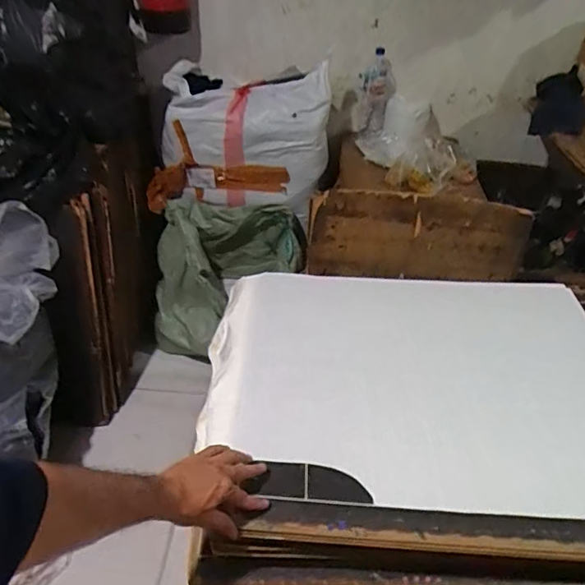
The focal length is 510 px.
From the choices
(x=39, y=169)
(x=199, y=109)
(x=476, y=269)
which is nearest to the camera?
(x=39, y=169)

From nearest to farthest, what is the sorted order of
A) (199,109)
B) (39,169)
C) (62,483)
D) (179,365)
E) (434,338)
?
(62,483), (434,338), (39,169), (199,109), (179,365)

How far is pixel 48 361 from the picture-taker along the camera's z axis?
139.7cm

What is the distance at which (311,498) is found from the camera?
0.744 m

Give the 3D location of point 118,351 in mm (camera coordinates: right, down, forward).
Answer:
(-619, 209, 1814)

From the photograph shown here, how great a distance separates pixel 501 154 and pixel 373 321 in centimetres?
136.6

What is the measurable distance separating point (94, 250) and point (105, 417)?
58.5 cm

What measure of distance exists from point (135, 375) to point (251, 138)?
98.5cm

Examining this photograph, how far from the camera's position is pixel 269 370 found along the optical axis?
95.9cm

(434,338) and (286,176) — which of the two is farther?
(286,176)

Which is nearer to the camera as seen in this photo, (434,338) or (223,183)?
(434,338)

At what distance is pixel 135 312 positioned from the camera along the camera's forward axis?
2.035 meters

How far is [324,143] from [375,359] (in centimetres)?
100.1

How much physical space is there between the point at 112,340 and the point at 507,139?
1697 millimetres

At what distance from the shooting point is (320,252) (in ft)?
4.965

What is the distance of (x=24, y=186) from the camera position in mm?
1266

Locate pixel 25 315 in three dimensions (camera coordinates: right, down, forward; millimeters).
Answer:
(-679, 59, 1293)

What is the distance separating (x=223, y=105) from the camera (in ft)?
5.816

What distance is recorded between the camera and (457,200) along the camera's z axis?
1.426 m

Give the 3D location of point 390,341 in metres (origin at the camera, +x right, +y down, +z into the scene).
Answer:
(0.204, 0.102, 1.059)

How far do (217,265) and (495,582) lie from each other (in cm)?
155.1

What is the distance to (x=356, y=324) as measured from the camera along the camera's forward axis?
1.059 meters
